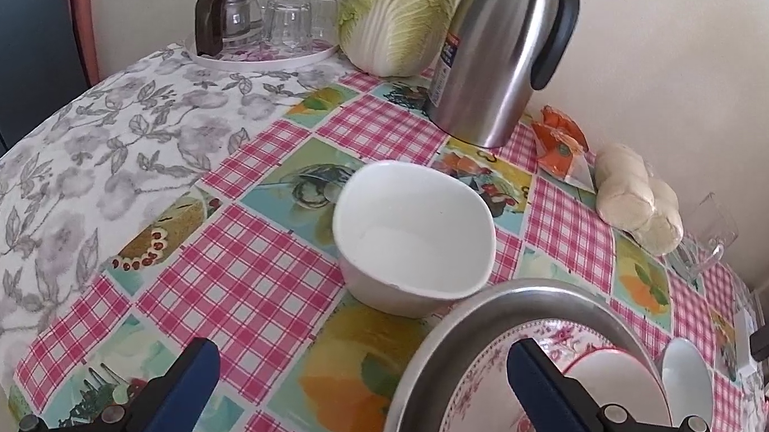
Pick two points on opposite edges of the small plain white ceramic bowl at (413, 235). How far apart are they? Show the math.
Physical size ≈ 10.9 cm
Edges: (332, 224), (494, 258)
Size in pixels = √((494 − 332)² + (258 − 224)²) = 166 px
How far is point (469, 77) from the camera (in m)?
0.35
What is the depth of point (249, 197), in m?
0.29
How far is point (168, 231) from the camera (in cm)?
25.9
